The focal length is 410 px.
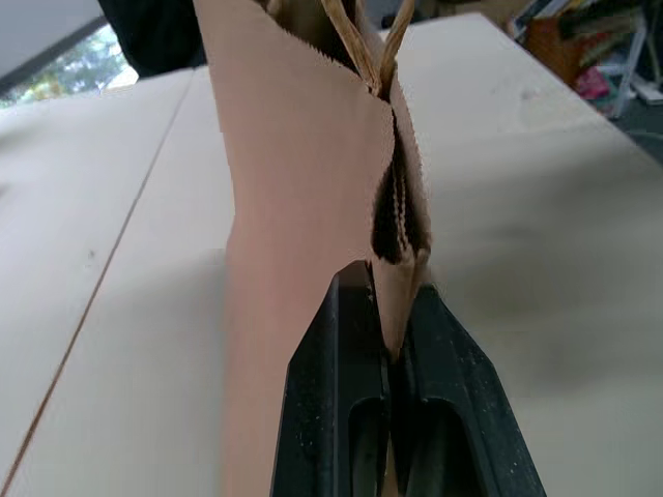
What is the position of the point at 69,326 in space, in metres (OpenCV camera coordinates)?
(-0.165, 0.048, 0.257)

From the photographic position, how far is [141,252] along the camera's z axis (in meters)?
0.299

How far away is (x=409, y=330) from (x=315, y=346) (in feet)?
0.051

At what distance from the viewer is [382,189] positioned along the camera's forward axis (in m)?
0.070

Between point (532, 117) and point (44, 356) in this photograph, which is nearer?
point (44, 356)

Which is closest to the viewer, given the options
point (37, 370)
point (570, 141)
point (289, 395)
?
point (289, 395)

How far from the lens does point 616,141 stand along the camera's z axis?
0.987ft

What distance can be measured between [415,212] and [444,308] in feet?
0.058

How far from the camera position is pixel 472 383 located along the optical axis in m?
0.061

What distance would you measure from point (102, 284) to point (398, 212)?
274 millimetres

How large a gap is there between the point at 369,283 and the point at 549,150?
0.292 metres

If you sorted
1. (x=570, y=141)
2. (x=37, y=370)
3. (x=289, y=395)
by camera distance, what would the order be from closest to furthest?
(x=289, y=395) < (x=37, y=370) < (x=570, y=141)

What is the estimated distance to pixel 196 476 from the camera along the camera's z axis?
17.7 cm

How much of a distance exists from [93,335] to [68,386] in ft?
0.107

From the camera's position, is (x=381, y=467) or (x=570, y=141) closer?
(x=381, y=467)

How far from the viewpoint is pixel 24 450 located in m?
0.206

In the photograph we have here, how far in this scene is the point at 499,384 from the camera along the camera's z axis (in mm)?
62

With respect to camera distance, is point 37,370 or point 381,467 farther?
point 37,370

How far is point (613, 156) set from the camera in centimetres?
28.9

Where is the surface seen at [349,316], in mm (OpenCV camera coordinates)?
(3, 11, 69)

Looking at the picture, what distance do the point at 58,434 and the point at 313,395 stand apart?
216mm

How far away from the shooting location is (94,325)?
25.4 cm

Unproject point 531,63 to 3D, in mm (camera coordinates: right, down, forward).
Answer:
(205, -192, 417)
